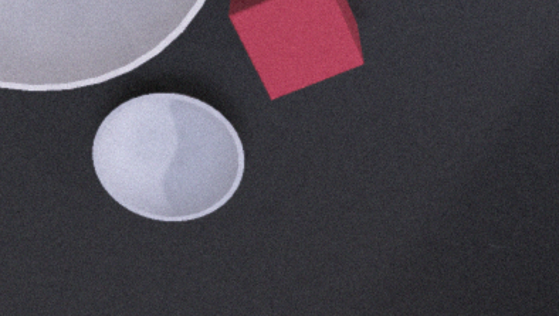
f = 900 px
Which is more close to camera, the point at x=85, y=176 or the block @ x=295, y=21?
Answer: block @ x=295, y=21
How far from the camera would you say the point at x=366, y=51 is in inches?
Answer: 18.8
How far apart are the point at x=365, y=165 and the block @ x=295, y=21 in real space, point to point in inches?
Answer: 5.0
What depth does the camera see the point at x=77, y=166 at in inches?
Answer: 20.4
How much distance separates the camera from the point at x=512, y=108 in inches?
Answer: 19.5
What's the depth to the point at x=365, y=165 in inches?
Answer: 20.3
